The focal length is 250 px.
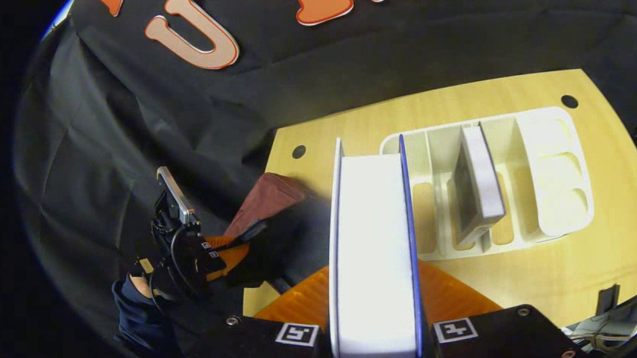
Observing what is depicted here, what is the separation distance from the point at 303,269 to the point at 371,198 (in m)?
0.513

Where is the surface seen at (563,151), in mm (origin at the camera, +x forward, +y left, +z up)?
(231, -367, 40)

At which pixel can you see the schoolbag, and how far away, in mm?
[267,202], 624 mm

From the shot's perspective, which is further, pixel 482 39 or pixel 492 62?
pixel 492 62

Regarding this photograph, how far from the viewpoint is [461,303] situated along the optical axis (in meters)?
0.082

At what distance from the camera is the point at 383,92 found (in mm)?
634

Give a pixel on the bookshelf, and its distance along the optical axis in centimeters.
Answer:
[548, 176], 24.6 centimeters

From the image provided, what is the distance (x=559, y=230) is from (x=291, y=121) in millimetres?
828

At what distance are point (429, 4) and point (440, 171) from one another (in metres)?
0.399

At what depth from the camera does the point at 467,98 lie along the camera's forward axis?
549 millimetres

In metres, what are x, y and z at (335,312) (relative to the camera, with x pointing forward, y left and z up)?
(0.093, -0.004, -0.067)

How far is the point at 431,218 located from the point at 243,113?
2.228 feet

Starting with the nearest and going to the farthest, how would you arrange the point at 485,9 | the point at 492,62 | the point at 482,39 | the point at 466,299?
the point at 466,299, the point at 485,9, the point at 482,39, the point at 492,62

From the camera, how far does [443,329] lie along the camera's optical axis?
0.064 m

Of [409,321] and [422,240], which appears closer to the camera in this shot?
[409,321]

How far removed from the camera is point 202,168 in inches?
36.68

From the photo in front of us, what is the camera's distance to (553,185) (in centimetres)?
23.8

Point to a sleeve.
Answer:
(142, 324)

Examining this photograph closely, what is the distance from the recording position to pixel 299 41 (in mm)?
448

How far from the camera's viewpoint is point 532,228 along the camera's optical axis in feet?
1.052
